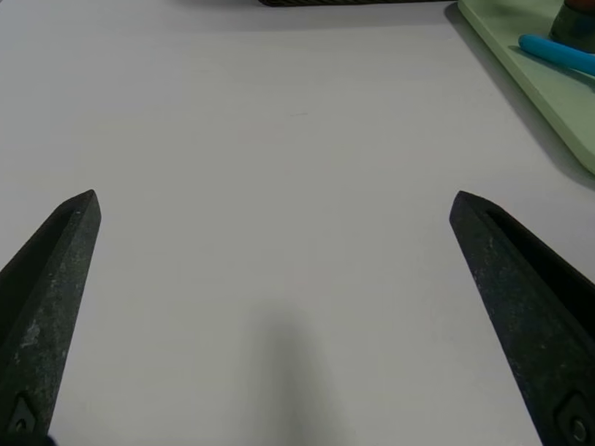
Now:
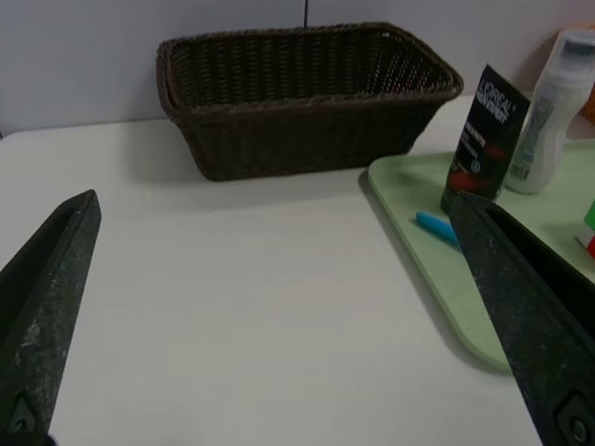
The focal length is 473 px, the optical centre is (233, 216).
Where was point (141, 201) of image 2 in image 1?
[185, 20]
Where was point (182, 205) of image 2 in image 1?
[232, 25]
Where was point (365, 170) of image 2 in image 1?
[453, 1]
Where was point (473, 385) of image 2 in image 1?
[594, 206]
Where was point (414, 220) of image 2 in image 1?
[516, 47]
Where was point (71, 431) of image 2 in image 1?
hidden
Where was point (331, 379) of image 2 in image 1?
[408, 188]
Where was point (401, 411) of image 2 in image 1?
hidden
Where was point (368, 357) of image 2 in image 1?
[455, 170]
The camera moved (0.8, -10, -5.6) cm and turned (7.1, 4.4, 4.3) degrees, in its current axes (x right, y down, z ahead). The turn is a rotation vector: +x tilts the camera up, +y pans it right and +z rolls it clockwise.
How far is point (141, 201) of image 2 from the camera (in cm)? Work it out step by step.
Match in image 1: (185, 20)
Lens distortion: small
Without the rotation = (185, 20) rotated by (-7.1, -4.4, -4.3) degrees = (139, 89)
Disparity in y = 89 - 201 = -112 px
Pixels from centre = 89 - 216 = -127 px
Depth = (focal length · move down - pixels from centre · move ahead) / disparity = (473 · (-10) - (-127) · (-5.6)) / (-112) = (-4730 - 711.2) / (-112) = -5441.2 / (-112) = 48.6 cm
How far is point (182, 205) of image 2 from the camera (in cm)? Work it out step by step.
Match in image 1: (232, 25)
Lens distortion: small
Without the rotation = (232, 25) rotated by (-7.1, -4.4, -4.3) degrees = (185, 91)
Disparity in y = 91 - 205 = -114 px
Pixels from centre = 91 - 216 = -125 px
Depth = (focal length · move down - pixels from centre · move ahead) / disparity = (473 · (-10) - (-125) · (-5.6)) / (-114) = (-4730 - 700) / (-114) = -5430 / (-114) = 47.6 cm
